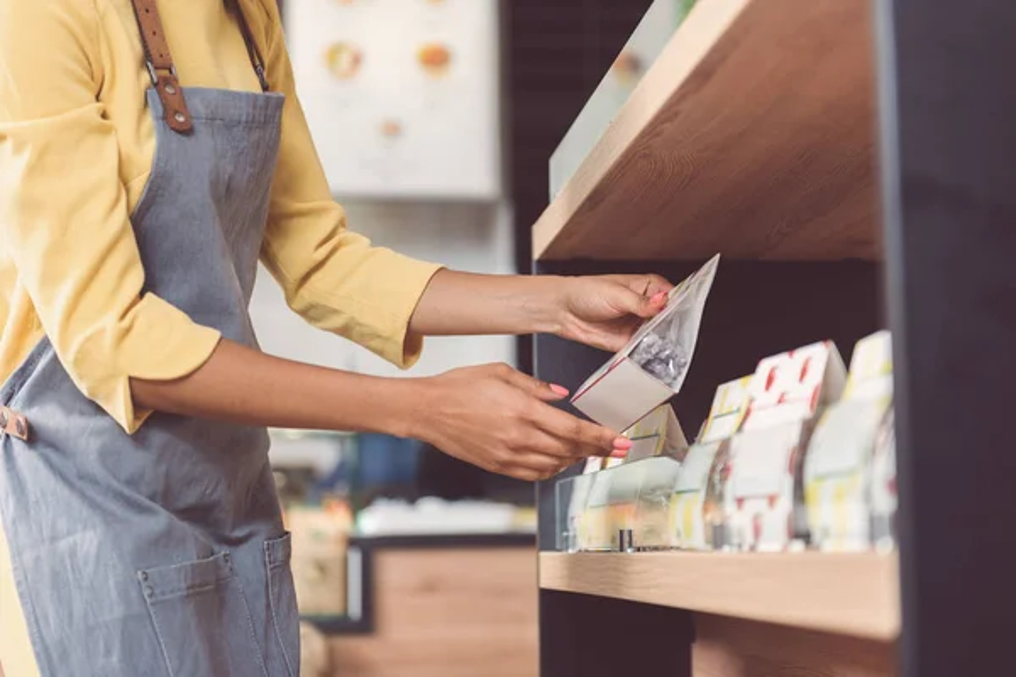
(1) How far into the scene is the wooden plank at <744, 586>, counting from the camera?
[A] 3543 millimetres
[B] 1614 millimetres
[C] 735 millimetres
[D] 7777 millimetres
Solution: B
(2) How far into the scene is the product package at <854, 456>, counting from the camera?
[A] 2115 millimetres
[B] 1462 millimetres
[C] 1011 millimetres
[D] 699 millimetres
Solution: B
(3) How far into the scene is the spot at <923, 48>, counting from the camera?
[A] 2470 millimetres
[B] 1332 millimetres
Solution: B
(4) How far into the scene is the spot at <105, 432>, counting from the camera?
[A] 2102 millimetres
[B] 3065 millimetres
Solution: A
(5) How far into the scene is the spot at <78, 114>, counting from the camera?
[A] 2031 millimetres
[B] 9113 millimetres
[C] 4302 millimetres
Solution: A
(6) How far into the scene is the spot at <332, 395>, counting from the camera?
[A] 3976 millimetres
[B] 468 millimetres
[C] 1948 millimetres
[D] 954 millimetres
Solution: C
